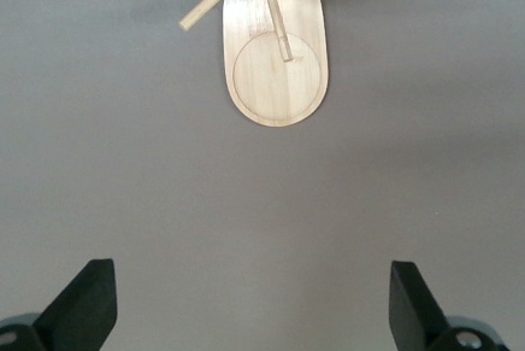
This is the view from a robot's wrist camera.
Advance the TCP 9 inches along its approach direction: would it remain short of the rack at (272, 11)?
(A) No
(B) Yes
B
